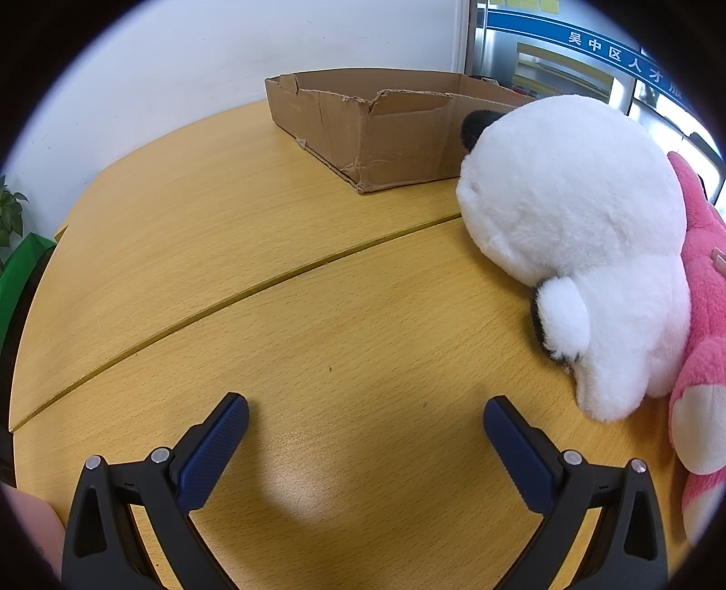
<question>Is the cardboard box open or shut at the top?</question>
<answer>open at the top</answer>
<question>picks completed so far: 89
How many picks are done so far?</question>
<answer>89 picks</answer>
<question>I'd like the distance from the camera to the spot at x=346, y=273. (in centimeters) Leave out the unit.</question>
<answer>16.9</answer>
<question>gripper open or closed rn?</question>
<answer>open</answer>
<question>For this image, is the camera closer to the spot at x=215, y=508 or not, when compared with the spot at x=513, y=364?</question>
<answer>Yes.</answer>
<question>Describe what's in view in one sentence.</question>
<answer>A black two-finger gripper is over a light wood-grain tabletop with a white and black plush toy, a pink plush toy and a cardboard box on it.</answer>
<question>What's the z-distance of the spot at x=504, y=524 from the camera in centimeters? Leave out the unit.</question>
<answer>8.4</answer>
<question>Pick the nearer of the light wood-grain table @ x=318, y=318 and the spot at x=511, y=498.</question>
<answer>spot at x=511, y=498</answer>
